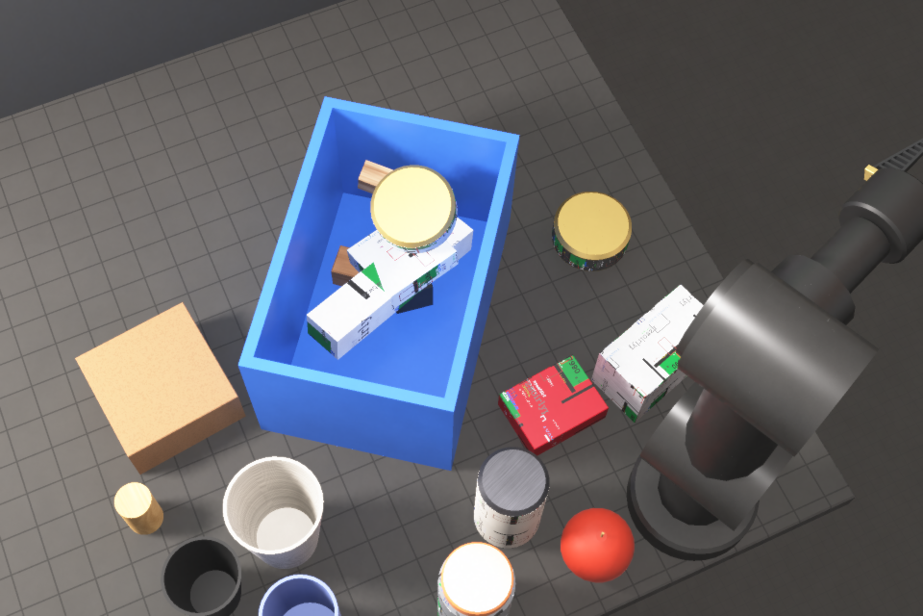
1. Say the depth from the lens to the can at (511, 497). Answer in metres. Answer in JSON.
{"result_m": 1.14}
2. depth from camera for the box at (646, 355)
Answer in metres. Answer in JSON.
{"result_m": 1.26}
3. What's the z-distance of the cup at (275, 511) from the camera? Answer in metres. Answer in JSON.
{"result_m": 1.25}
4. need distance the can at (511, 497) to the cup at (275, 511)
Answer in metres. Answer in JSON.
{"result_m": 0.26}
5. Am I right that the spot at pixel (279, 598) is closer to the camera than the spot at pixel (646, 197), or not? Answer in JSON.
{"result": true}
